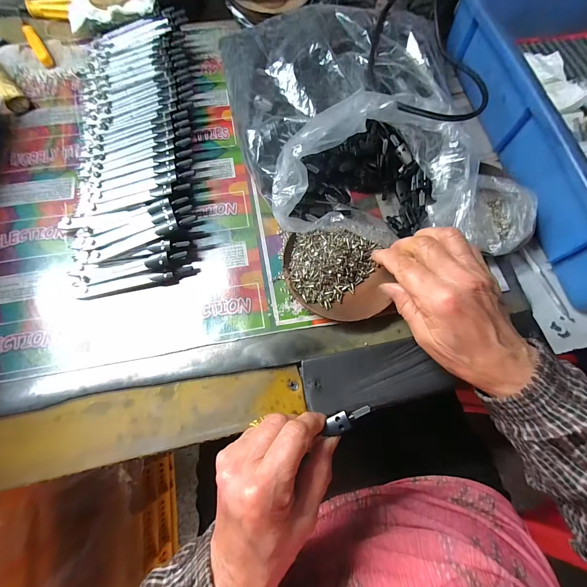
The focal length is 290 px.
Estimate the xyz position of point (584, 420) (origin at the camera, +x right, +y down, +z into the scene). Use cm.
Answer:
(19.0, 8.3, 18.7)

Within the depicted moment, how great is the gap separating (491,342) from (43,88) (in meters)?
0.569

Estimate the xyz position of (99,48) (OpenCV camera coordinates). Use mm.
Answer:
(-249, -313, 366)

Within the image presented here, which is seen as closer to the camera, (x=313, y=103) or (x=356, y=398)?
(x=356, y=398)

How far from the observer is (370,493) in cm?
32.4

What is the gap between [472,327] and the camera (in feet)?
0.653

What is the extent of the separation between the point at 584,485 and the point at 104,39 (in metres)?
0.652

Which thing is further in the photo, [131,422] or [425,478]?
[425,478]

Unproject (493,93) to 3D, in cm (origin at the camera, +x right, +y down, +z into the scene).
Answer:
(23.9, -23.9, 34.3)

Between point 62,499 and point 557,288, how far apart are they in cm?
72.6

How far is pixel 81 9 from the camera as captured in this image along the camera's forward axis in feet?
1.251

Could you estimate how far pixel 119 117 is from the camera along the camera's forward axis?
13.07 inches

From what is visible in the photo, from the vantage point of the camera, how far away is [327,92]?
1.018 ft

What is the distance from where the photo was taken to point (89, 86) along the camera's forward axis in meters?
0.360

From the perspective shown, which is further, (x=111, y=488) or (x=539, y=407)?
(x=111, y=488)

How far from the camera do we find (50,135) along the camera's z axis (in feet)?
1.112

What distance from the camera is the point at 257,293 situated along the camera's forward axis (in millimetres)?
283

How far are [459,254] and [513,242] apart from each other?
0.107 m

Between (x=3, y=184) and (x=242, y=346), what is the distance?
0.323 m

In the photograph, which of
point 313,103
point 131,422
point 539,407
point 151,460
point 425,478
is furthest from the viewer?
point 151,460

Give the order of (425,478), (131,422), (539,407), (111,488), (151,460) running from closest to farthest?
(539,407) → (131,422) → (425,478) → (111,488) → (151,460)

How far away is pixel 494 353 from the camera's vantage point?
20.0cm

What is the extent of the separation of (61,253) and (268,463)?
0.287 meters
